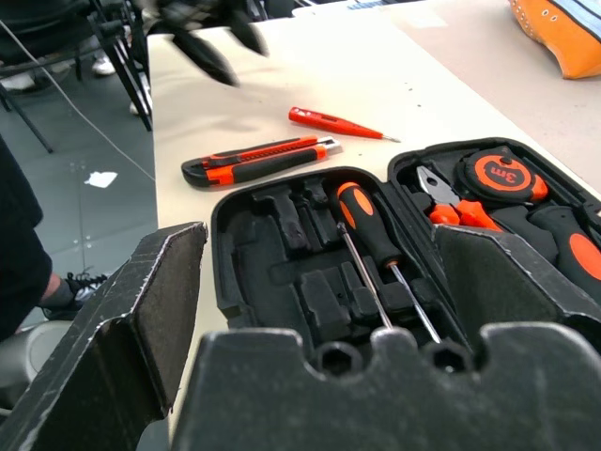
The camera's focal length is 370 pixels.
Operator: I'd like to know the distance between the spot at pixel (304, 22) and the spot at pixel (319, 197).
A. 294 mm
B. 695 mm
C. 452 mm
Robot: C
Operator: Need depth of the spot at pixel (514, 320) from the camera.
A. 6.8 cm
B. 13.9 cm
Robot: A
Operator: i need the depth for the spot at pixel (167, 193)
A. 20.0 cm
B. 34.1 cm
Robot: B
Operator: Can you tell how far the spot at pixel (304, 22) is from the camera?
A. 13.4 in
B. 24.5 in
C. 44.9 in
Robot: B
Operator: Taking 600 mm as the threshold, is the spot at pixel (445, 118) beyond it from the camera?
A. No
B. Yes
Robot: A
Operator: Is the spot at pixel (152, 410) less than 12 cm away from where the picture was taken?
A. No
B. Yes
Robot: B
